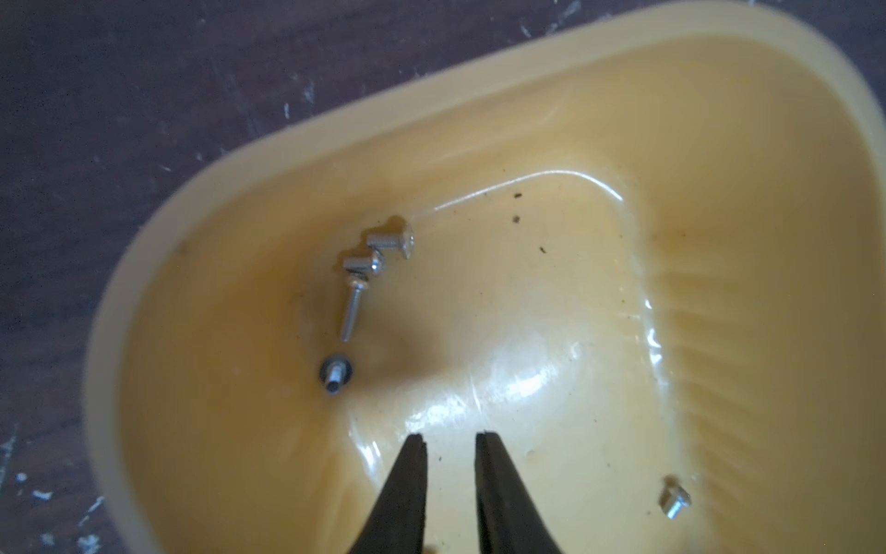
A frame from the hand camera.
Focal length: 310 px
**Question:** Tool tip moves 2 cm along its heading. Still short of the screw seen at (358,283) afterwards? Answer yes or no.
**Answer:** yes

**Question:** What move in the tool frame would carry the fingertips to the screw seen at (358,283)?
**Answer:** left 32 mm / up 34 mm / forward 37 mm

